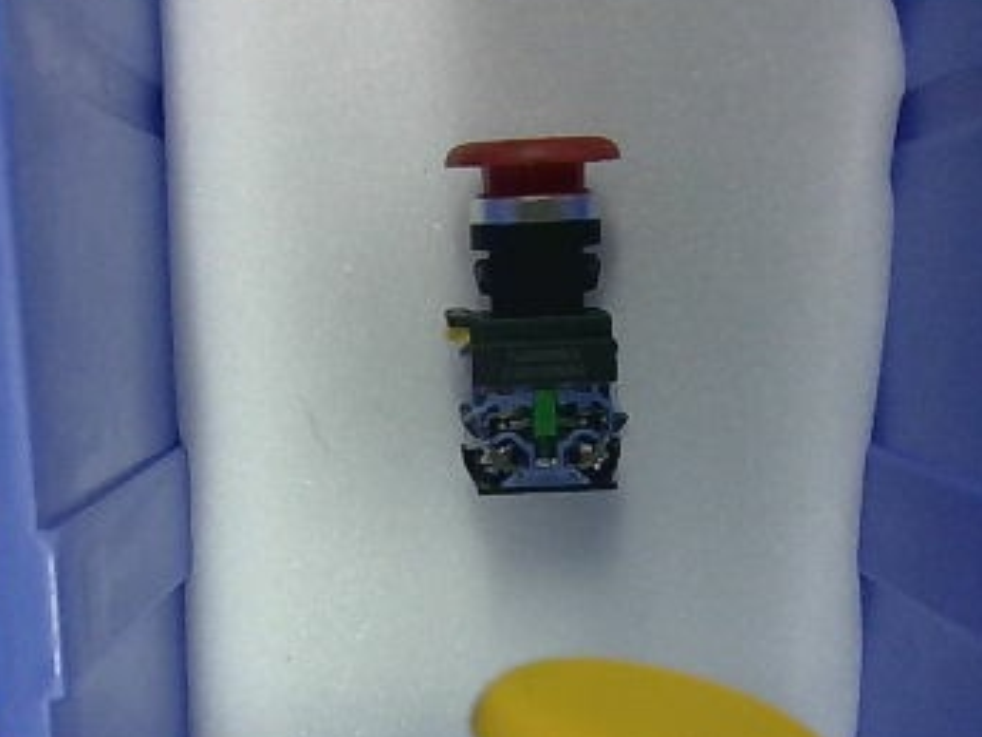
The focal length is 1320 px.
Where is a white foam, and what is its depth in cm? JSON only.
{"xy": [365, 15], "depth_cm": 30.6}
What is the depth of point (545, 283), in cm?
29.1
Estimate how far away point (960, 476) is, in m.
0.277
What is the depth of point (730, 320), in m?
0.323
